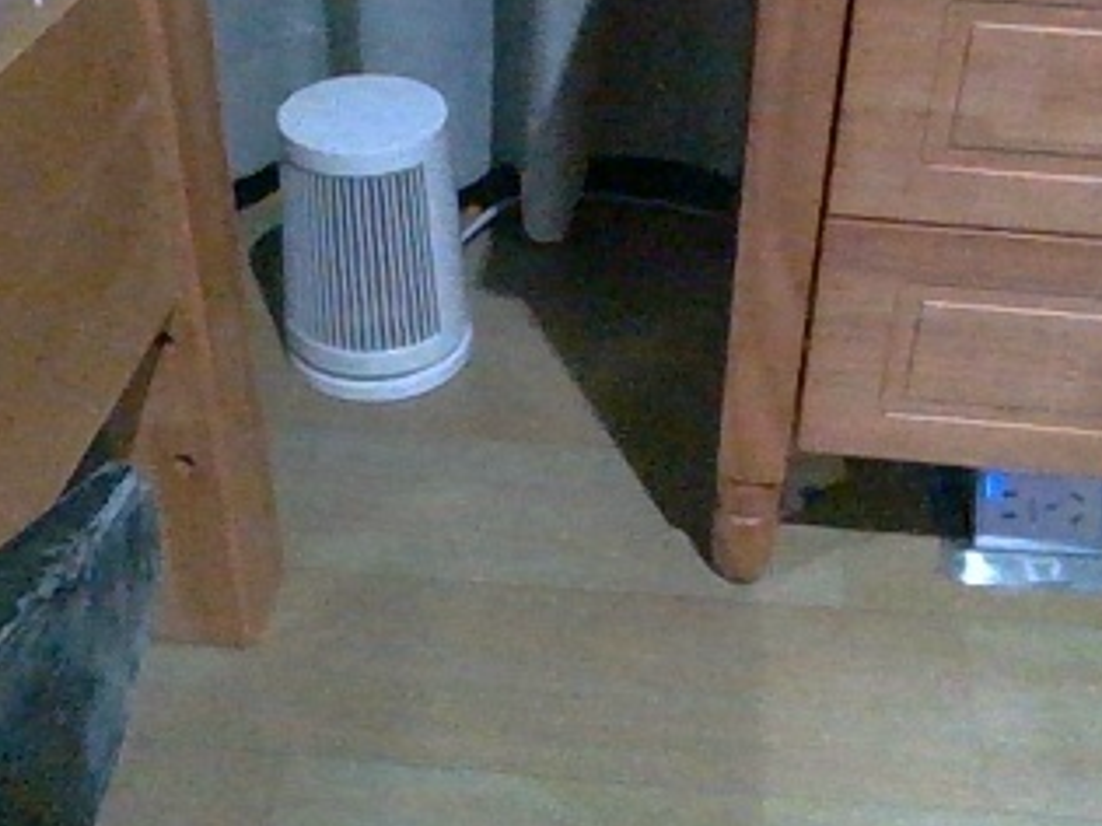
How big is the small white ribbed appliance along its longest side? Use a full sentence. Based on the photo, the length of the small white ribbed appliance is estimated at 0.227 m.
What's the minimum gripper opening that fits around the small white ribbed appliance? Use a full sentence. Edge to edge, the small white ribbed appliance spans 0.122 m.
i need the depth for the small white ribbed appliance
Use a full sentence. Along the camera's viewing axis, the small white ribbed appliance is 0.917 m out.
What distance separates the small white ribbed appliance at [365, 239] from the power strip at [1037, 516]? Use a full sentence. The 3D distance between the small white ribbed appliance and the power strip comes to 0.450 m.
